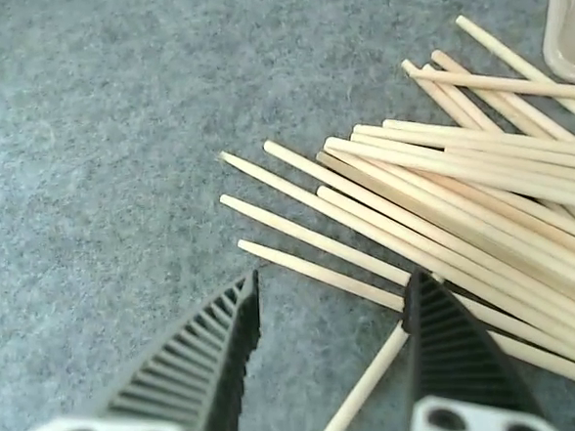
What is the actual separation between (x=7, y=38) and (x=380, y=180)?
282mm

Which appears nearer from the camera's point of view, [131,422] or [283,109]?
[131,422]

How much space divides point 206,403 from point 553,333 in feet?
0.435

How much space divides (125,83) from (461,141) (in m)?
0.191

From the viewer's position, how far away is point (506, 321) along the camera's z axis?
161mm

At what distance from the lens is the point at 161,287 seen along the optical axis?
206mm

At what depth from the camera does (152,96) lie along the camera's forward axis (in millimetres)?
253

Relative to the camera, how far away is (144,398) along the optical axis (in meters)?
0.083

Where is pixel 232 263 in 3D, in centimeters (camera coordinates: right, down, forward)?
(-2.5, 2.2, 20.3)

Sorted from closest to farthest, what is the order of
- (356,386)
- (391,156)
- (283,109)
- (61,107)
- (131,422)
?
(131,422), (356,386), (391,156), (283,109), (61,107)

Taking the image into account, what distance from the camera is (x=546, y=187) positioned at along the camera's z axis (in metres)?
0.177

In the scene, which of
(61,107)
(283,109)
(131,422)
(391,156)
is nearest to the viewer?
(131,422)

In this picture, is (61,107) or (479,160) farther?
(61,107)

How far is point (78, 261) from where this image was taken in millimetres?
222

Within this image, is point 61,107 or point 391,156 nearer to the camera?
point 391,156

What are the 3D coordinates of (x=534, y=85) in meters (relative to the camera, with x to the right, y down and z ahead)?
(0.111, -0.058, 0.196)

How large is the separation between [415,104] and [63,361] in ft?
0.668

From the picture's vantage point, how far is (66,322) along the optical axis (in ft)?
0.692

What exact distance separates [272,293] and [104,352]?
0.081 metres

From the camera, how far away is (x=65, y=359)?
0.669ft

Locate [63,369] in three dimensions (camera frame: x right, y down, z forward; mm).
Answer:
(-101, 70, 202)

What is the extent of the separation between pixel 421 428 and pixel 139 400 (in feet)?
0.165

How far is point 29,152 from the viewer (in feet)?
0.848
